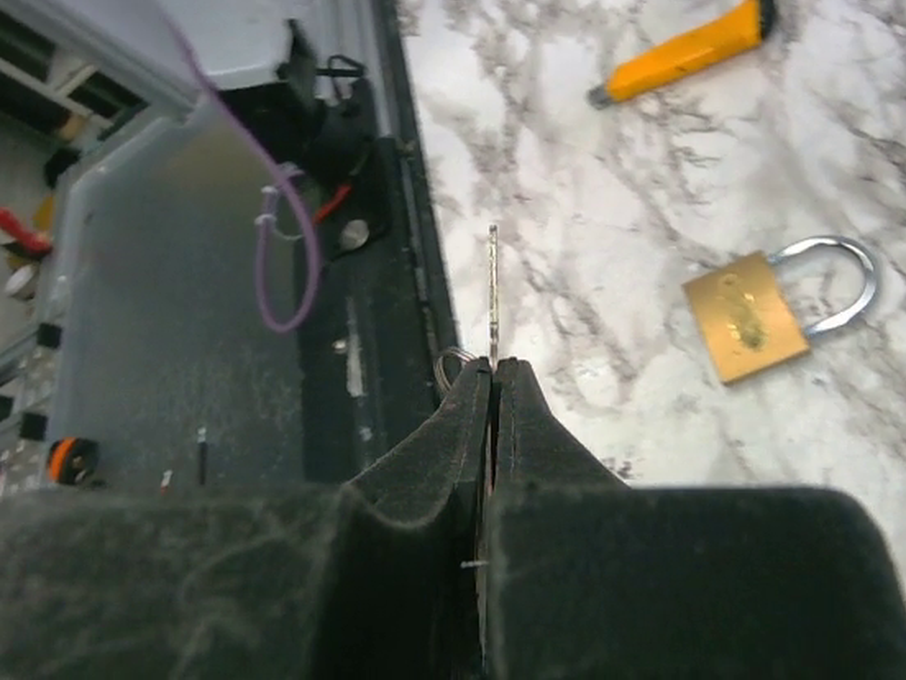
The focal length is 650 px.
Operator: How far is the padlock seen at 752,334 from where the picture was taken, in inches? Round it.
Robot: approximately 14in
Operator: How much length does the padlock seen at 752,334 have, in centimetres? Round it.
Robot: approximately 10cm
